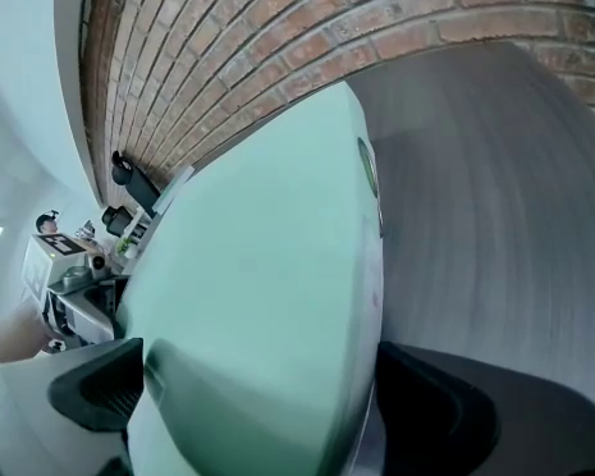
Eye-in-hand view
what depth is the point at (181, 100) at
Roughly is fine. 0.50 meters.
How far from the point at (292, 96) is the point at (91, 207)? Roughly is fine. 4.27 meters.
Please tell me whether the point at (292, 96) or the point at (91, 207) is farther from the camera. The point at (91, 207).
